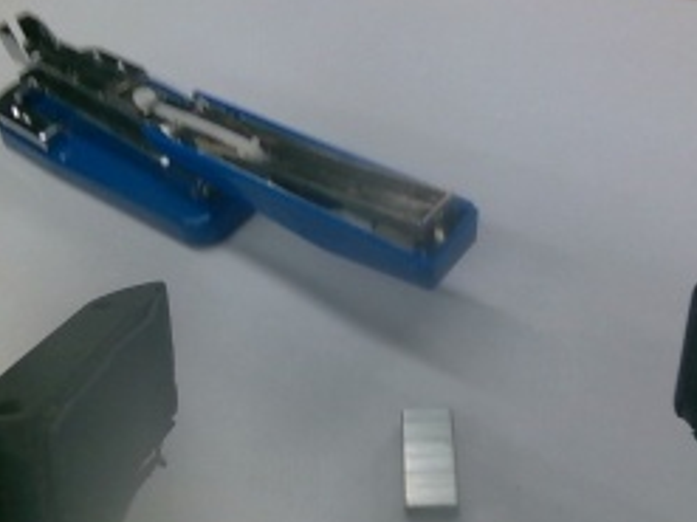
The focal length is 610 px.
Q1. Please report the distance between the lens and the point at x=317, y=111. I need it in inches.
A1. 9.9 in

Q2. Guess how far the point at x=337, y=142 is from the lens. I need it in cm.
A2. 23.6 cm

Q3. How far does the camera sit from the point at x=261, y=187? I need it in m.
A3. 0.180 m

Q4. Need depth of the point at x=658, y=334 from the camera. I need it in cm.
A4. 16.5 cm

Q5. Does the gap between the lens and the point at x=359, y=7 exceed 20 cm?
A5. Yes

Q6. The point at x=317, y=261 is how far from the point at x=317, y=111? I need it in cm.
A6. 8.0 cm

